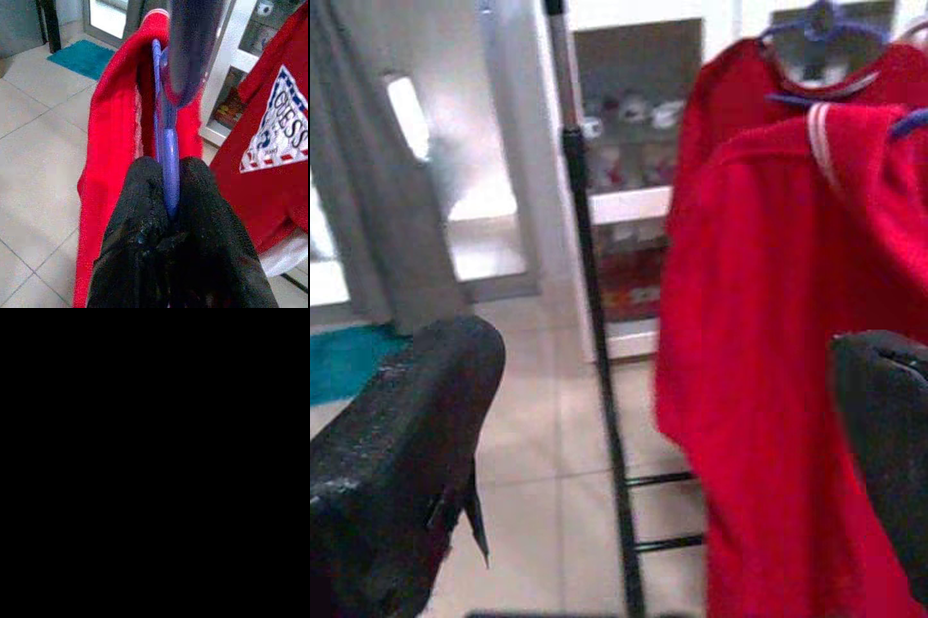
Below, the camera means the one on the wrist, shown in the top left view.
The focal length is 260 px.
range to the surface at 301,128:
17.7 inches
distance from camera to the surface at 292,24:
18.5 inches
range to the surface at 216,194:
2.9 inches
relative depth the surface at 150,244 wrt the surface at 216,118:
-46.1 inches
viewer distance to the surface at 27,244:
33.2 inches
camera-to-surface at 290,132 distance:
18.5 inches
